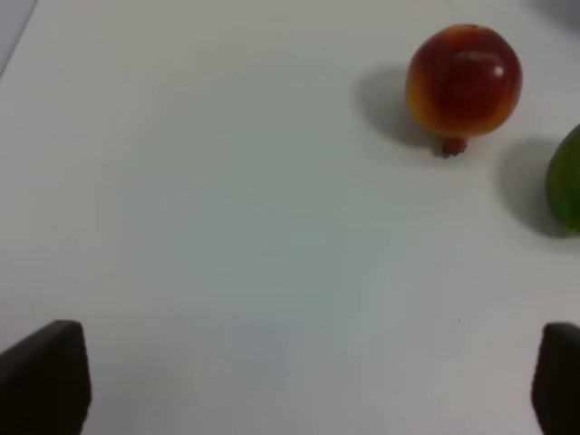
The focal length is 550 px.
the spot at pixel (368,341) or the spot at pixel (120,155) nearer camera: The spot at pixel (368,341).
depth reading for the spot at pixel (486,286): 0.38 meters.
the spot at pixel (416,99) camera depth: 0.40 meters.
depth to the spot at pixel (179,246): 0.38 meters.
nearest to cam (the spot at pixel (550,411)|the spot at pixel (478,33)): The spot at pixel (550,411).
